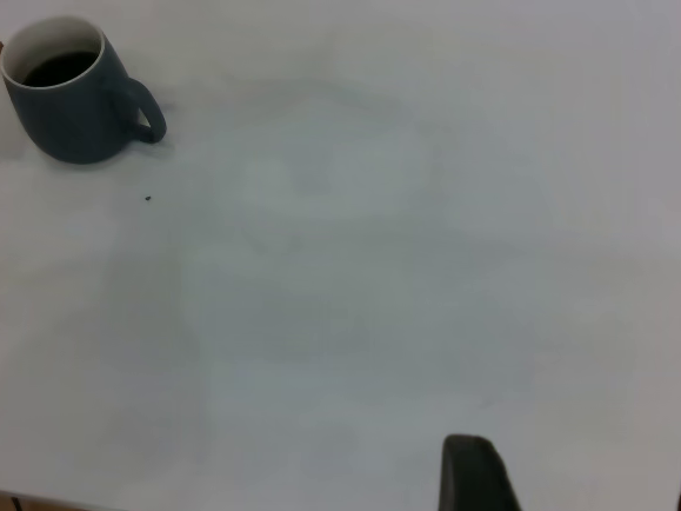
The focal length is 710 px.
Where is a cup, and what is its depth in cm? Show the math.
Pixel: (72, 94)
Endpoints: (24, 126), (123, 65)
Apparent size = √((123 - 24)² + (126 - 65)²) = 116 px
True size ≈ 9.8 cm
Distance from the camera = focal length × true size / apparent size = 710 × 9.8 / 116 = 60.0 cm
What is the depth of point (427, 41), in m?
0.68
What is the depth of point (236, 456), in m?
0.48
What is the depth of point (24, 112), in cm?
57.3
